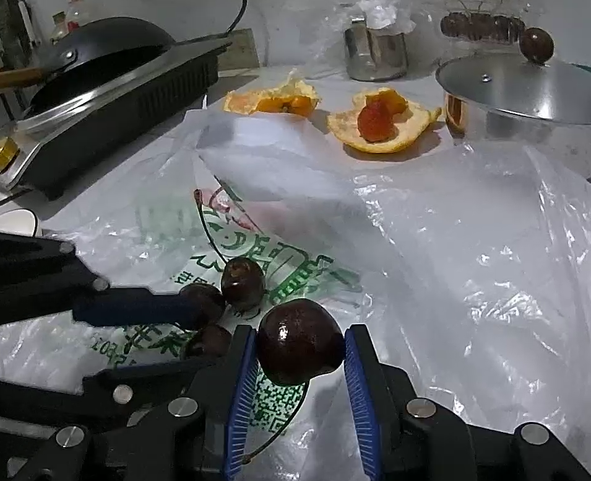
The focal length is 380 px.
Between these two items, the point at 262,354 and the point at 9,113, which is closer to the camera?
the point at 262,354

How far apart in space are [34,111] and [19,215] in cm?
21.8

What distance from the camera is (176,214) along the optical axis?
243 mm

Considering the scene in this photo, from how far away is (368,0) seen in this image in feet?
1.310

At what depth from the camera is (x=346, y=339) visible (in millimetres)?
117

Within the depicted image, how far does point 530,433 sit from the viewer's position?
6.3 centimetres

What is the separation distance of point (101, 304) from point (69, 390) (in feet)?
0.294

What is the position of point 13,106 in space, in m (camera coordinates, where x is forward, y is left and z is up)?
(1.021, 1.004, 0.471)

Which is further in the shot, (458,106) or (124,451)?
(458,106)

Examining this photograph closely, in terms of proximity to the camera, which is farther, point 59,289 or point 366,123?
point 366,123

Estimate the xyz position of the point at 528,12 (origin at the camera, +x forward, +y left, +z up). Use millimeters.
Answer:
(276, -231, 226)

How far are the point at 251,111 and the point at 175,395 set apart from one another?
274mm

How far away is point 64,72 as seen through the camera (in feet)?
1.554

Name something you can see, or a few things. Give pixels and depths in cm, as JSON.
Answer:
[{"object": "printed bag", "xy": [206, 233], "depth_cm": 25.0}]

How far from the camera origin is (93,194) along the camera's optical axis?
38.0cm

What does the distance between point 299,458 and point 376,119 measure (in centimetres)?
26.9

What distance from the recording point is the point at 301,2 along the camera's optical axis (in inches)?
21.28

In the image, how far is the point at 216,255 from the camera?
0.837 ft
